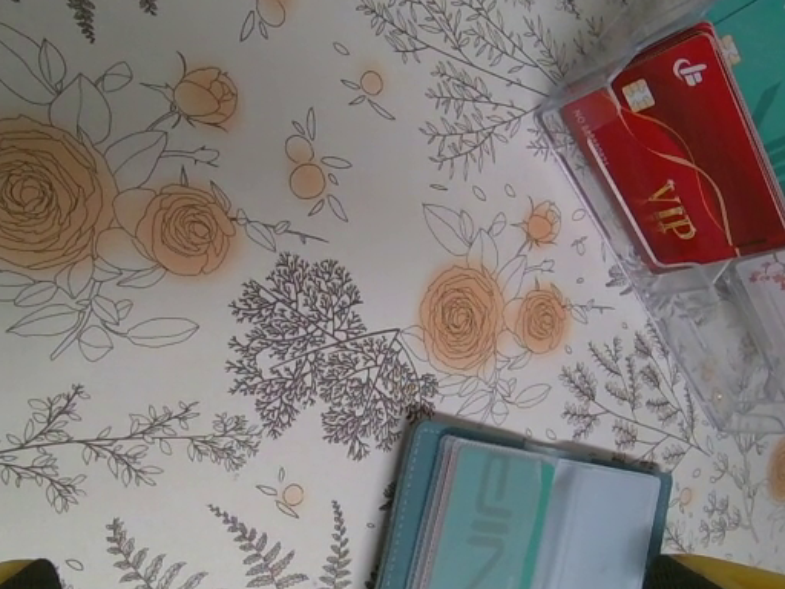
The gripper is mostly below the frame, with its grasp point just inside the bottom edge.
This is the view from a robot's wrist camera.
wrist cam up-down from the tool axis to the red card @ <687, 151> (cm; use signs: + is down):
-5
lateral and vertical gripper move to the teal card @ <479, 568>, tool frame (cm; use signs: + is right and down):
5, 10
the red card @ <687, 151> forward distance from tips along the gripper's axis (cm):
17
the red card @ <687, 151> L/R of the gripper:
right
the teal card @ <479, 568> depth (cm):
23
